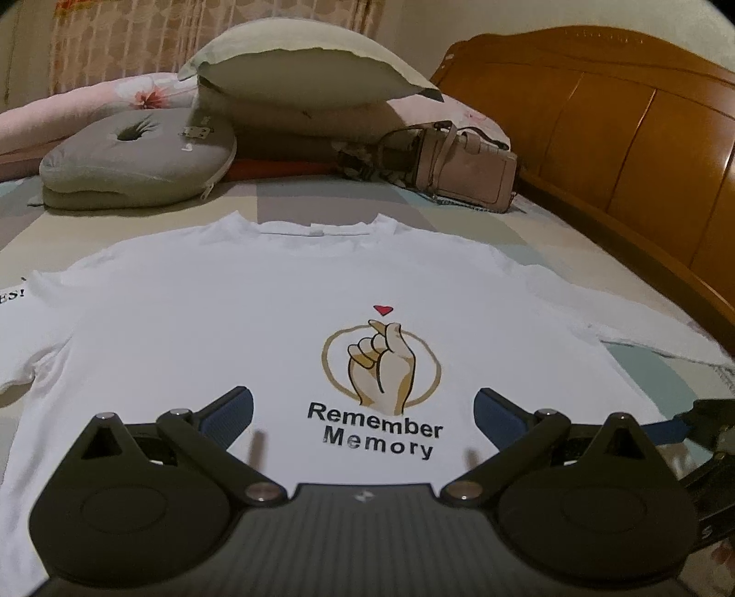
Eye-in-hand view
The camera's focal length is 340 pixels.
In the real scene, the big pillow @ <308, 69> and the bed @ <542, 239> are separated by 49 centimeters, point to point.
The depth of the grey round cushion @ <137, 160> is 34 centimeters.
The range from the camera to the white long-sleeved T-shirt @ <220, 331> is 21 centimeters.
